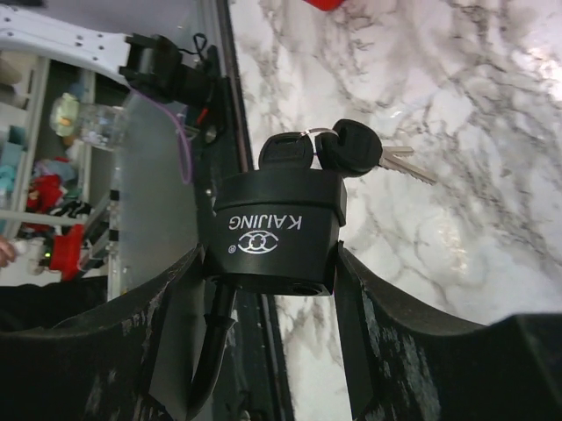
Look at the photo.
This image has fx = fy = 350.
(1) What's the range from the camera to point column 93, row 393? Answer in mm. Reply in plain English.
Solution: It's about 60 mm away.
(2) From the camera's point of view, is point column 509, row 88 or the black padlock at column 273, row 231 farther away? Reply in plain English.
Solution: Looks like point column 509, row 88.
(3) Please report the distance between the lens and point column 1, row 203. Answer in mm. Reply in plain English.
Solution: About 1768 mm from the camera.
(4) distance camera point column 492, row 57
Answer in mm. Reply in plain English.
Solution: It's about 275 mm away.
